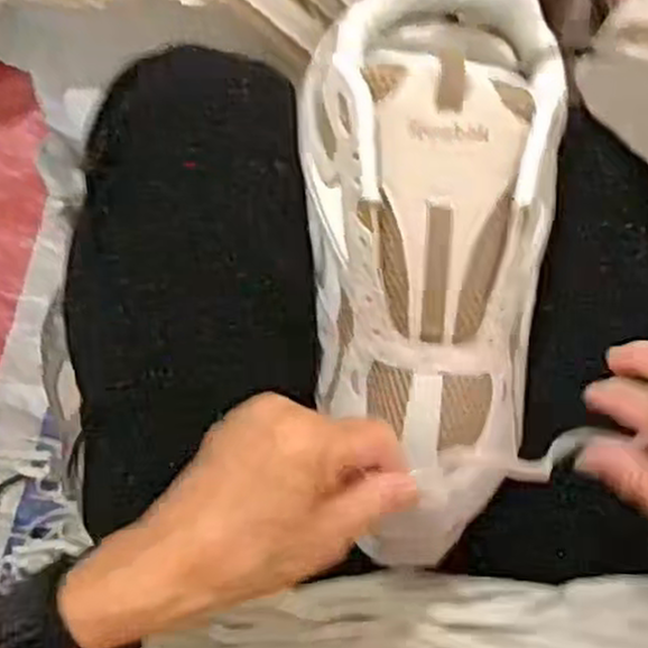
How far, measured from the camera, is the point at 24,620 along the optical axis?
29.4 cm

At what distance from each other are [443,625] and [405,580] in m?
0.03

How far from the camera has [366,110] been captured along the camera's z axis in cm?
36.2

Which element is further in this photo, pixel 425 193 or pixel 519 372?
pixel 519 372

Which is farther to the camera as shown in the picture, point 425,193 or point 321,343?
point 321,343

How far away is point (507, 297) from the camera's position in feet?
1.26

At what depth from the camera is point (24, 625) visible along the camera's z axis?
0.962ft

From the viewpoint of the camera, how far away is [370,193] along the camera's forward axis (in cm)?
37.0

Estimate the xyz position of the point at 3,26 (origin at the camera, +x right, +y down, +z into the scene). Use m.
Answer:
(-0.204, -0.188, 0.587)

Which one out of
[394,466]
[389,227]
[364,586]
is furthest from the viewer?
[364,586]

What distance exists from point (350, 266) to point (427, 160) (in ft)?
0.20

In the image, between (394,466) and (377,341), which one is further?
(377,341)

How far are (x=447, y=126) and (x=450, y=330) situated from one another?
87 mm

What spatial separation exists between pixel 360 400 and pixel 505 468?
78 millimetres

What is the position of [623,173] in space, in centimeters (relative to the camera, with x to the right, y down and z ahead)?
(16.4, -8.1, 46.3)

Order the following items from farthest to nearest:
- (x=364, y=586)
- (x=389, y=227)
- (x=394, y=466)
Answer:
(x=364, y=586)
(x=389, y=227)
(x=394, y=466)

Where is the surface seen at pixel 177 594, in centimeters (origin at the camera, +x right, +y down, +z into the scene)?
(-5.2, 9.7, 29.6)

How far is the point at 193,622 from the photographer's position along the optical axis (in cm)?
39.3

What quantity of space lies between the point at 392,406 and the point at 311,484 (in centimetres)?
9.6

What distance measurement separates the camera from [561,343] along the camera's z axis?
0.50 m

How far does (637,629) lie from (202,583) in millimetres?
240

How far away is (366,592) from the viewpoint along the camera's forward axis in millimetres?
411

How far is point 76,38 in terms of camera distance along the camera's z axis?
0.60 meters
